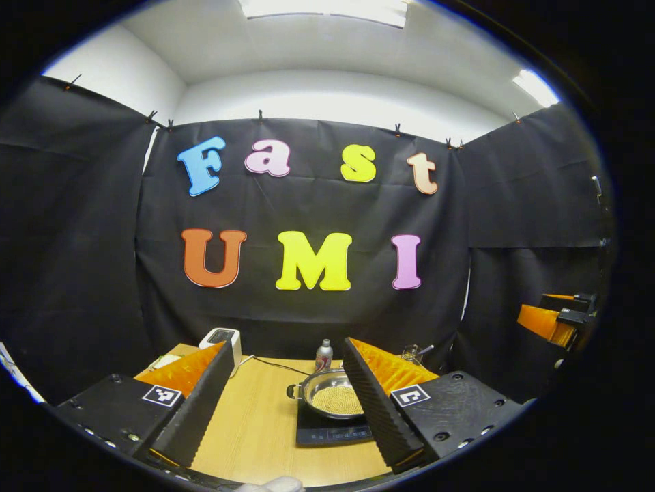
<question>Can you tell how far the small bottle near <324, 355> is from the camera? In cm, please. Roughly is fine. Number only.</question>
<answer>69</answer>
<question>Which of the point at <319, 385> and the white appliance near <219, 336> is at the greater distance from the camera?</question>
<answer>white appliance near <219, 336></answer>
<question>For the log: distance between the small bottle near <324, 355> and the white appliance near <219, 336>? In cm, please. Roughly is fine. Number only.</question>
<answer>40</answer>
<question>Report the depth value at the point at <337, 403>. In cm, please. Roughly is fine. Number only.</question>
<answer>49</answer>
<question>Need depth of the point at <358, 190> from the camera. In cm, please. Roughly is fine. Number only.</question>
<answer>99</answer>
